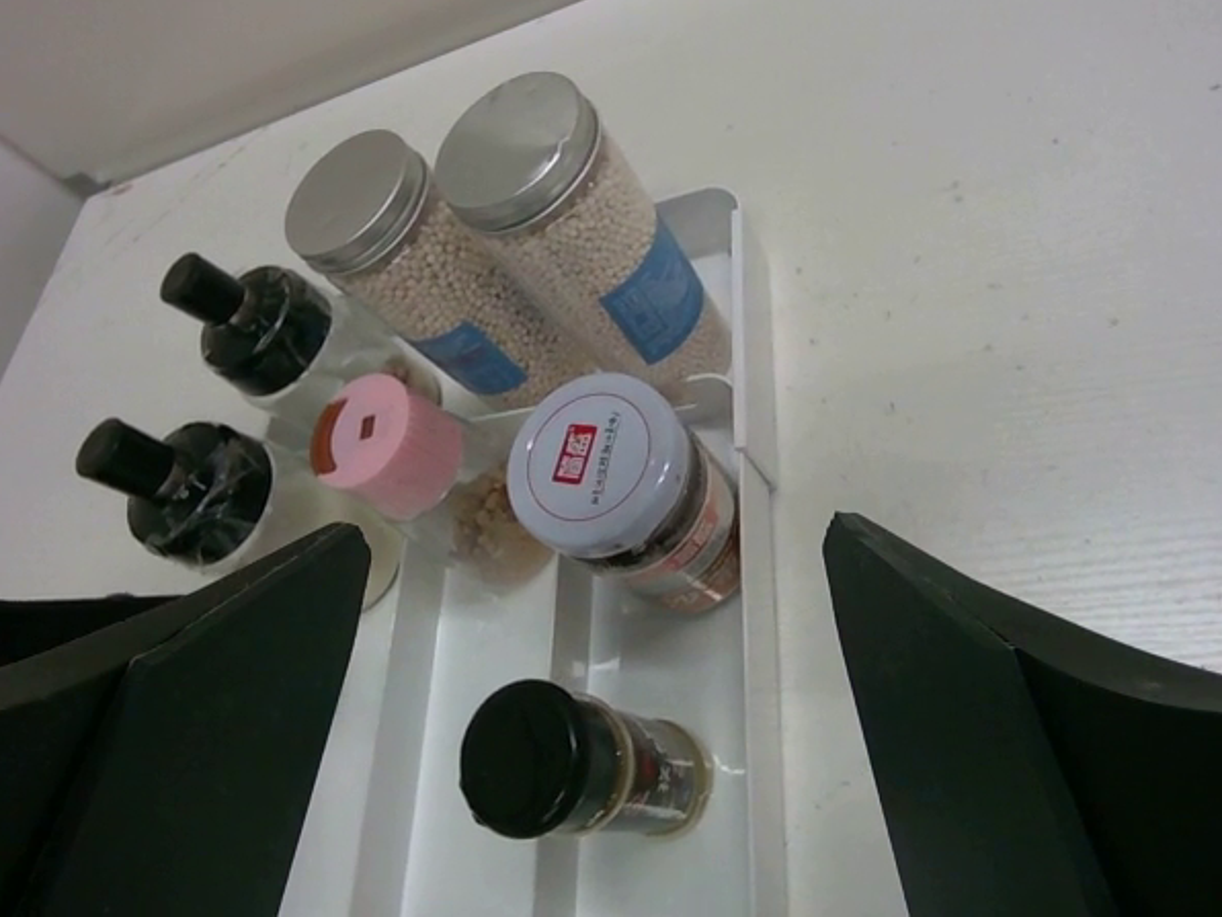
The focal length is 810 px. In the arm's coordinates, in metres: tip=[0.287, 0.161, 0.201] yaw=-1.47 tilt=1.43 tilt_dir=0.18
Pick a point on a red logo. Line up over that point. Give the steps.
Red logo: at (579, 444)
Where the gripper would land: (830, 716)
Gap right in the picture ≈ -0.048 m
Gap up in the picture ≈ 0.072 m
Picture right, in the arm's axes = (cos(yaw), sin(yaw)) = (cos(-1.47), sin(-1.47)) = (0.101, -0.995)
Picture up, in the arm's axes = (-sin(yaw), cos(yaw)) = (0.995, 0.101)
Move = gap right × picture right + gap up × picture up = -0.048 × (0.101, -0.995) + 0.072 × (0.995, 0.101) = (0.067, 0.055) m
New position = tip + move = (0.287, 0.161) + (0.067, 0.055) = (0.354, 0.216) m
Length of the move = √(0.067² + 0.055²) = 0.087 m
Lined up already (within 0.02 m)? 0.087 ≥ 0.02, so no
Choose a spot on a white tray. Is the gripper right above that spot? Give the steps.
White tray: at (468, 639)
Where the gripper would land: (830, 716)
Gap right in the picture ≈ -0.157 m
Gap up in the picture ≈ 0.047 m
Picture right, in the arm's axes = (cos(yaw), sin(yaw)) = (cos(-1.47), sin(-1.47)) = (0.101, -0.995)
Picture up, in the arm's axes = (-sin(yaw), cos(yaw)) = (0.995, 0.101)
Move = gap right × picture right + gap up × picture up = -0.157 × (0.101, -0.995) + 0.047 × (0.995, 0.101) = (0.031, 0.161) m
New position = tip + move = (0.287, 0.161) + (0.031, 0.161) = (0.318, 0.322) m
Length of the move = √(0.031² + 0.161²) = 0.164 m
Lined up (within 0.02 m)? 0.164 ≥ 0.02, so no
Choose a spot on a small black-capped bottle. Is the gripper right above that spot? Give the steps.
Small black-capped bottle: at (286, 341)
Where the gripper would land: (830, 716)
Gap right in the picture ≈ -0.191 m
Gap up in the picture ≈ 0.156 m
Picture right, in the arm's axes = (cos(yaw), sin(yaw)) = (cos(-1.47), sin(-1.47)) = (0.101, -0.995)
Picture up, in the arm's axes = (-sin(yaw), cos(yaw)) = (0.995, 0.101)
Move = gap right × picture right + gap up × picture up = -0.191 × (0.101, -0.995) + 0.156 × (0.995, 0.101) = (0.136, 0.206) m
New position = tip + move = (0.287, 0.161) + (0.136, 0.206) = (0.423, 0.367) m
Length of the move = √(0.136² + 0.206²) = 0.247 m
Lined up (within 0.02 m)? 0.247 ≥ 0.02, so no
